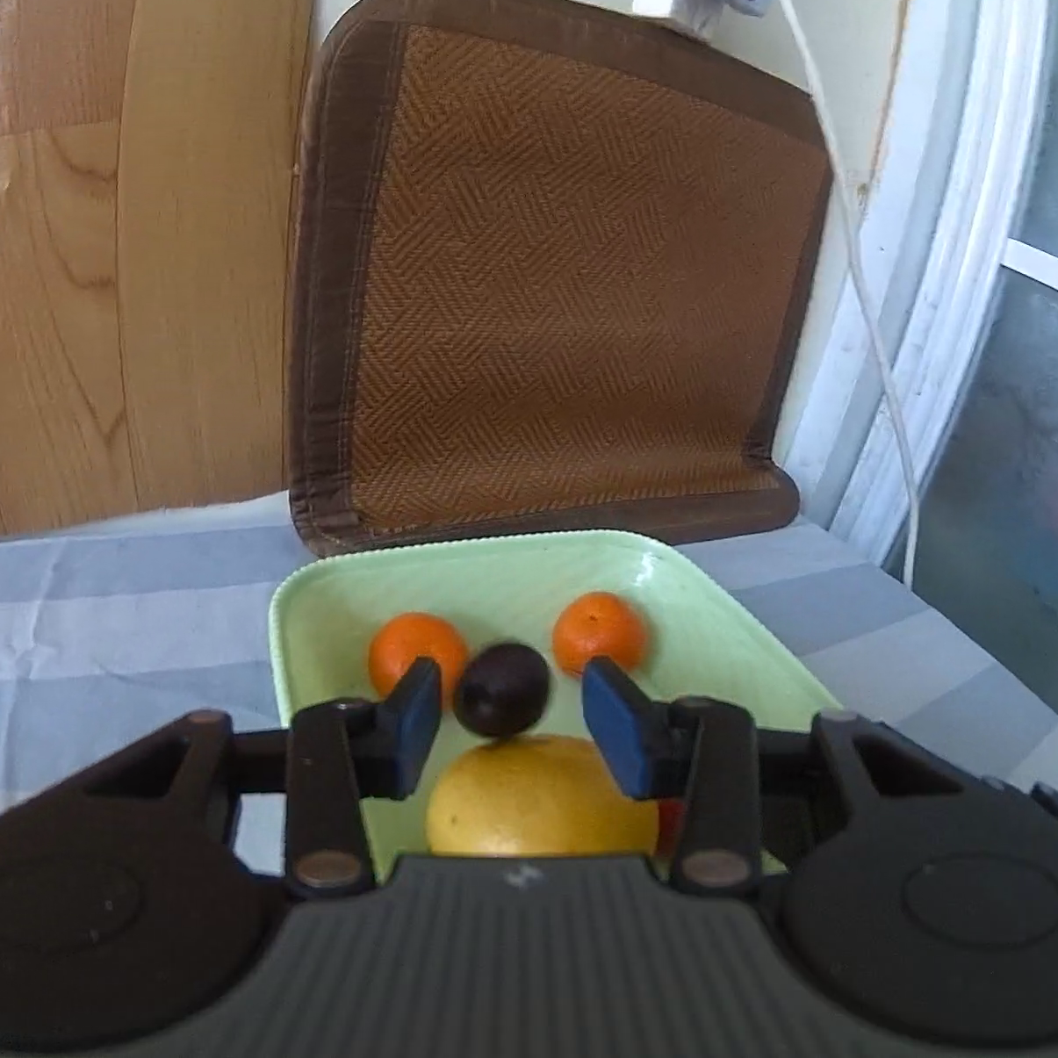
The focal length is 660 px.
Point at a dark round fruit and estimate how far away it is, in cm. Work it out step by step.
Location: (504, 690)
Edges: (461, 674), (545, 708)
Span in the image = sqrt((545 - 461)^2 + (708 - 674)^2) = 91 px
Actual span ≈ 2.2 cm
Depth = focal length * actual span / span in the image = 660 * 2.2 / 91 = 16.0 cm
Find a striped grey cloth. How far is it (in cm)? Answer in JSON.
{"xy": [23, 619], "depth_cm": 24.4}
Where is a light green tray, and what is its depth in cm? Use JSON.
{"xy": [716, 609], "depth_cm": 25.8}
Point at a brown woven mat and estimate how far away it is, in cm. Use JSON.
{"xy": [550, 268], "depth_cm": 35.5}
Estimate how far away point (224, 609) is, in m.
0.284
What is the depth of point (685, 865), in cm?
6.1
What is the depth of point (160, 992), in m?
0.038
